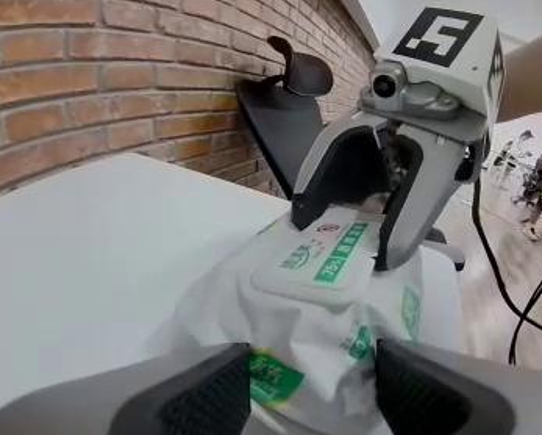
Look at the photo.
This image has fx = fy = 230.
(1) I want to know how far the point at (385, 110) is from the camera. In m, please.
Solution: 0.161
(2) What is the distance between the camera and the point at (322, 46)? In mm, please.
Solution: 1054
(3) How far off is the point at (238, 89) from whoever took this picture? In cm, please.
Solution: 56.0
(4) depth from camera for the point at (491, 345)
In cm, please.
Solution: 74.6
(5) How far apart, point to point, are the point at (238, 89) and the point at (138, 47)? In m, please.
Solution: 0.249
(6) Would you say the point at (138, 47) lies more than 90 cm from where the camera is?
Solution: no
